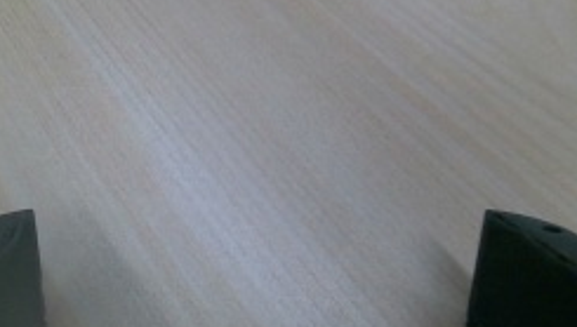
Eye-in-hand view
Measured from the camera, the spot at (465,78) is 5.3 in away.
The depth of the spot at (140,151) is 4.5 in.
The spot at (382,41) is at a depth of 5.4 in.
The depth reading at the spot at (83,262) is 3.9 in.
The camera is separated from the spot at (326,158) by 4.7 in.
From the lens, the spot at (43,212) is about 4.1 in away.
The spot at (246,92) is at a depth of 4.9 in.
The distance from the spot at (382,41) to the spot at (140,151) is 2.7 in.
